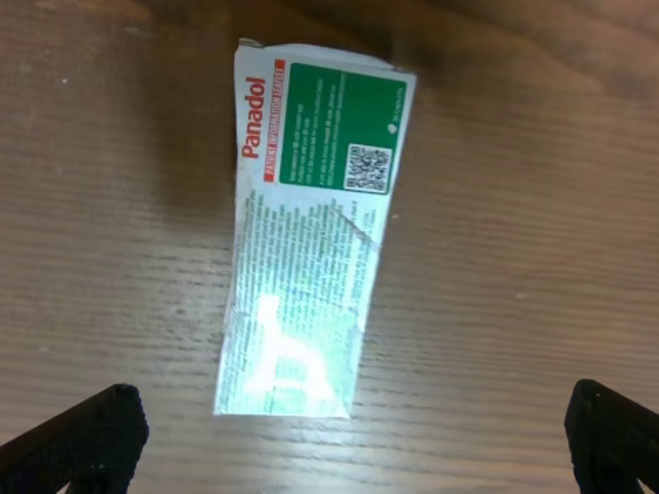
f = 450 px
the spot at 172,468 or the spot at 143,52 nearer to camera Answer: The spot at 143,52 is closer.
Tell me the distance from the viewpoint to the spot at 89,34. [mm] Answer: Around 146 mm.
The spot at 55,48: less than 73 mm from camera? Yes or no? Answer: No
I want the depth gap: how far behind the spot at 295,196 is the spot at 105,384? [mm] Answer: Roughly 45 mm farther from the camera.
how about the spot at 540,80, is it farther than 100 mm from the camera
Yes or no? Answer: Yes
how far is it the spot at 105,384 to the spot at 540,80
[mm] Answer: ~205 mm
